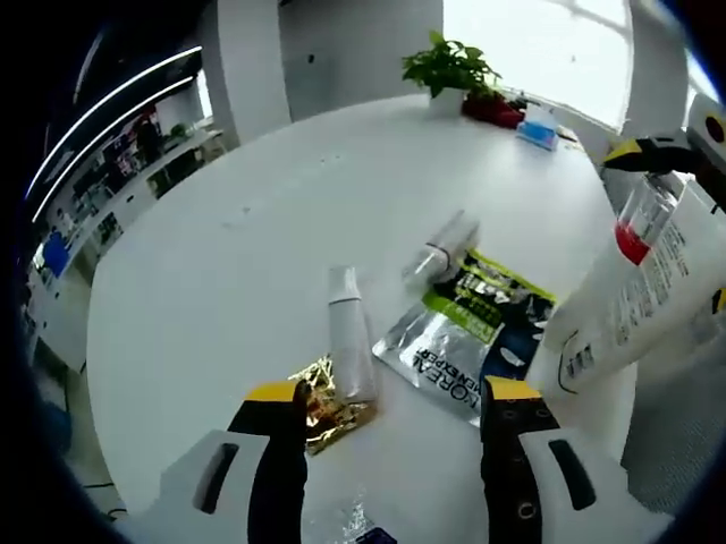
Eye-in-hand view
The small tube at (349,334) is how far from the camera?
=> About 16.9 cm.
